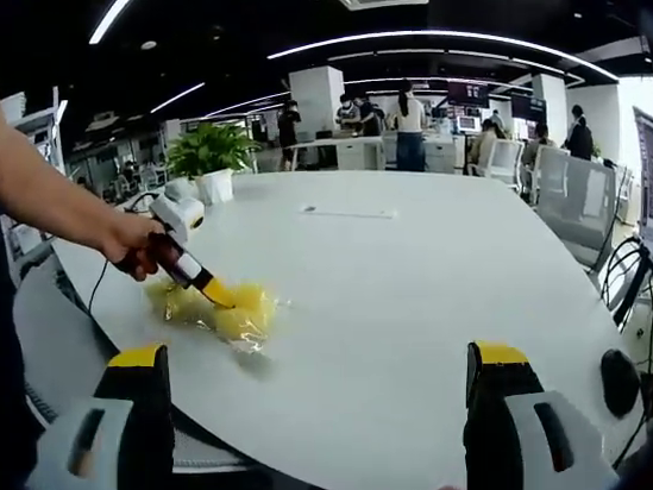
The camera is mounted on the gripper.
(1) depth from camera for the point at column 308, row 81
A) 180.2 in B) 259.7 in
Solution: A)
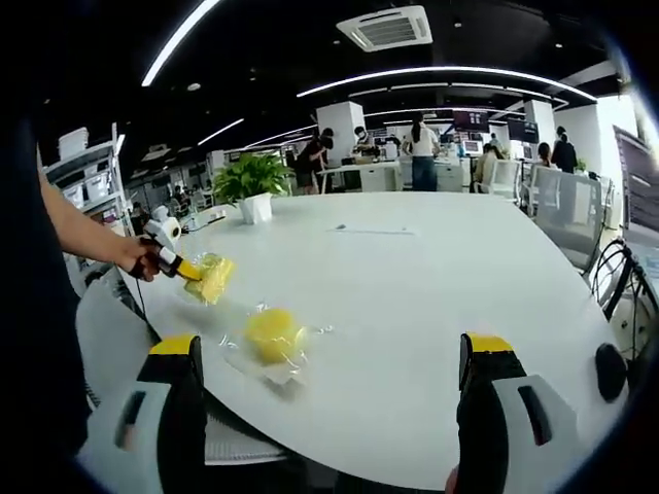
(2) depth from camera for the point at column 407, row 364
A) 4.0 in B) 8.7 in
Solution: B)
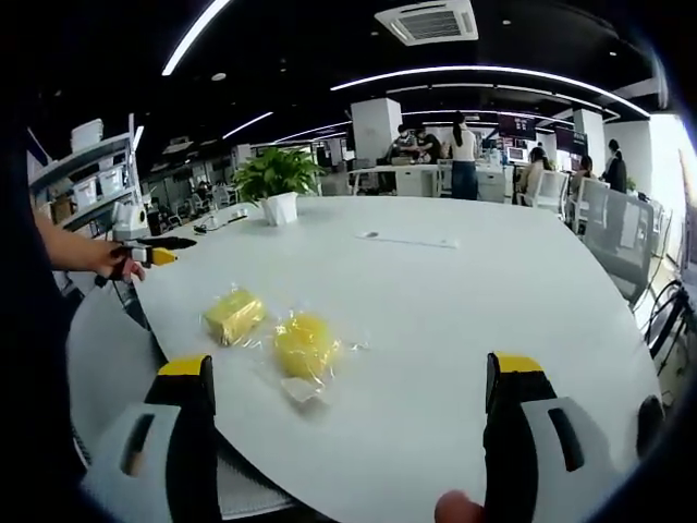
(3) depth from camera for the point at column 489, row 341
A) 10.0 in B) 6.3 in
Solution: A)
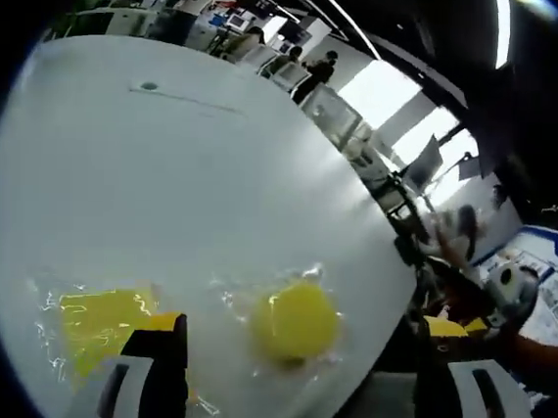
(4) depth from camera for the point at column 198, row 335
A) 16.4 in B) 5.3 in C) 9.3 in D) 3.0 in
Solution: B)
